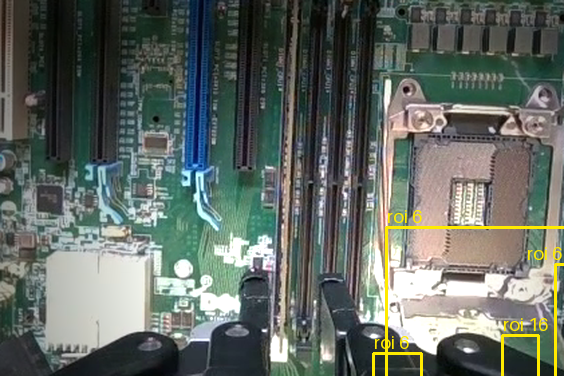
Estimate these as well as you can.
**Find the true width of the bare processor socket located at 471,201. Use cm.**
Approximately 4.9 centimeters

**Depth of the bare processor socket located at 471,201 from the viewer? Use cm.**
Approximately 22.3 centimeters

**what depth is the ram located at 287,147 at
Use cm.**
Approximately 22.4 centimeters

